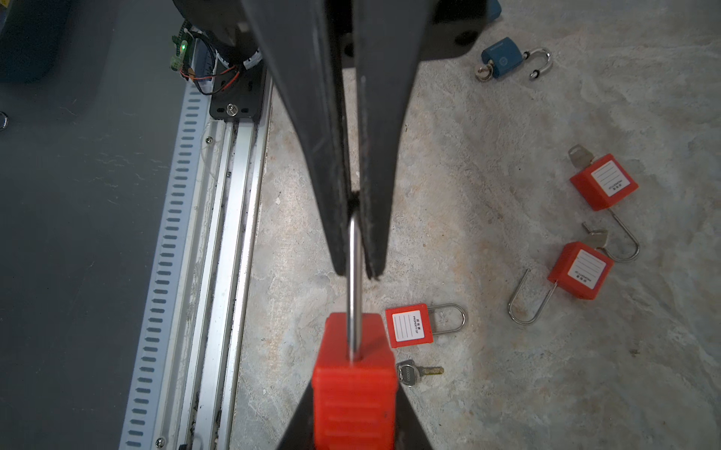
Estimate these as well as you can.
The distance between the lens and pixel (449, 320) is 29.0 centimetres.
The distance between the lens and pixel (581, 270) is 26.6 centimetres.
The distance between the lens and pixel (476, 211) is 30.6 centimetres.
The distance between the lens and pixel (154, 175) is 35.2 centimetres.
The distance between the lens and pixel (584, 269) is 26.6 centimetres.
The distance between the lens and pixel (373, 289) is 30.4 centimetres.
